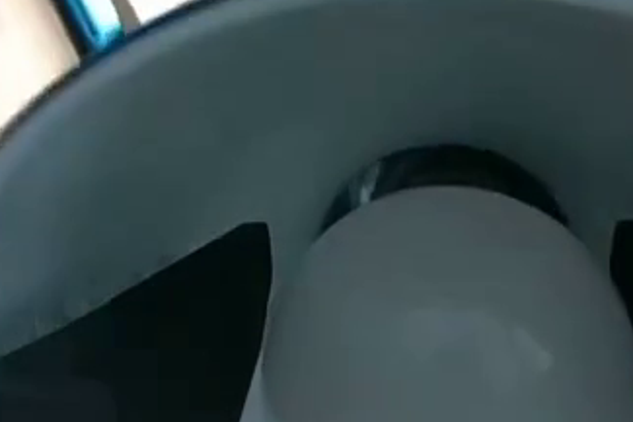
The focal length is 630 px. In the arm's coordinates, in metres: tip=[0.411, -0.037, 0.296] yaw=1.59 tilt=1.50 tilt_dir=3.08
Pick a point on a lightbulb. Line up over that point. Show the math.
Lightbulb: at (439, 323)
Going straight down, the gripper lands: below the picture
Gap right in the picture: about -0.001 m
Gap up in the picture: about -0.019 m, after correcting for the viewing angle (in raw pixels, the point is above the landing spot)
Picture right, in the arm's axes = (cos(yaw), sin(yaw)) = (cos(1.59), sin(1.59)) = (-0.019, 1.000)
Picture up, in the arm's axes = (-sin(yaw), cos(yaw)) = (-1.000, -0.019)
Move = gap right * picture right + gap up * picture up = -0.001 * (-0.019, 1.000) + (-0.019) * (-1.000, -0.019) = (0.019, -0.001) m
Goal = tip + move = (0.411, -0.037) + (0.019, -0.001) = (0.430, -0.038) m
Length of the move = sqrt(0.019^2 + (-0.001)^2) = 0.019 m
Lined up to begin with (within 0.02 m)? 0.019 < 0.02, so yes
